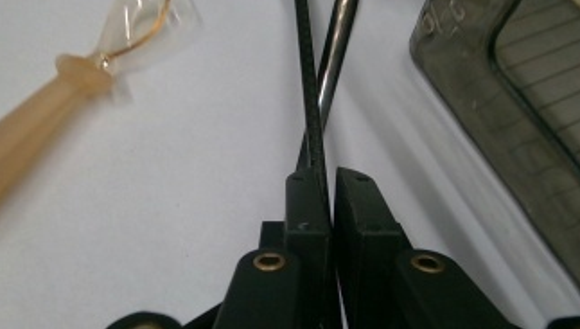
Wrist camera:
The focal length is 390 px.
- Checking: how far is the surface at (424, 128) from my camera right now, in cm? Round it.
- 15cm or so.
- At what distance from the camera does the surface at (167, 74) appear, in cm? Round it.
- It's roughly 16cm from the lens.
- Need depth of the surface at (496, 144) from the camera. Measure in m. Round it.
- It's about 0.13m away.
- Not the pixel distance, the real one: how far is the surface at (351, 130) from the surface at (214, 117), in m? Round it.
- Looks like 0.05m.
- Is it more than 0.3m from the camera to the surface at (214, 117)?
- No
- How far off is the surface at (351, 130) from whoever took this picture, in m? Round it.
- Estimated at 0.15m.
